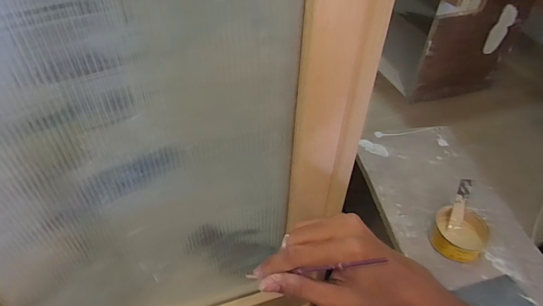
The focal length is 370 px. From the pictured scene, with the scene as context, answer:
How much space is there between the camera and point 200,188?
114.6cm

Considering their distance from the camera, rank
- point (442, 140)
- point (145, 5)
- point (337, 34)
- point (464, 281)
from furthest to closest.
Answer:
point (145, 5), point (442, 140), point (464, 281), point (337, 34)

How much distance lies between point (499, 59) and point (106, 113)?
1459mm

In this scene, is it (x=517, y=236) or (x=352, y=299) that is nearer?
(x=352, y=299)

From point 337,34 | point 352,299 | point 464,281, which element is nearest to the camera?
point 352,299

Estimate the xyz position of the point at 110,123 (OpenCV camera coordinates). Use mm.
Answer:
(-471, -85, 1076)

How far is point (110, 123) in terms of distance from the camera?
42.37 inches

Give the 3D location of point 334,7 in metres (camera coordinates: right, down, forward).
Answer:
(0.056, -0.130, 0.327)

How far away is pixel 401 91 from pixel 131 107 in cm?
97.2

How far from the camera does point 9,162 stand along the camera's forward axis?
891mm

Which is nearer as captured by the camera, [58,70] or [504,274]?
[504,274]

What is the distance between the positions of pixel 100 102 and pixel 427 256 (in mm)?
898

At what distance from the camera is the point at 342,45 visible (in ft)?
1.171

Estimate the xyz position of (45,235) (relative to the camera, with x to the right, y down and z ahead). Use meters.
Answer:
(-0.595, 0.218, 0.966)

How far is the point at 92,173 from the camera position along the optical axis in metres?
1.055

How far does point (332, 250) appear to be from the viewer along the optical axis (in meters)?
0.276

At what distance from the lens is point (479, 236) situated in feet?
2.115

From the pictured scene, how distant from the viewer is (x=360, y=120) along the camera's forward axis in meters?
0.420

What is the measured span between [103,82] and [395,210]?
81.9cm

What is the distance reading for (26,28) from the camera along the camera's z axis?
0.813 m

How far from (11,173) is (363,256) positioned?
0.944m

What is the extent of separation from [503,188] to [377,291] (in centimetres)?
129.9

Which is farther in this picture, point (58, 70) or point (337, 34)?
point (58, 70)
